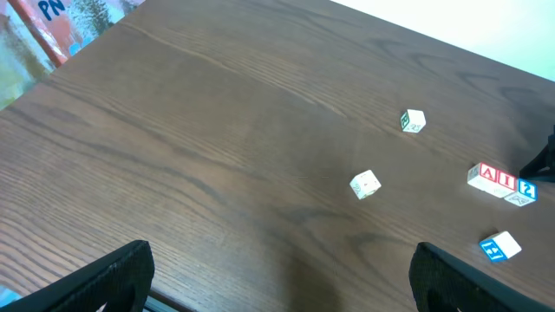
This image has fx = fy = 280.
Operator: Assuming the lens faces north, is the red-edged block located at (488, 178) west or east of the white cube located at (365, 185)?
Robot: East
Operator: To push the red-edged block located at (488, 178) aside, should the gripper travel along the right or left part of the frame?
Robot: Right
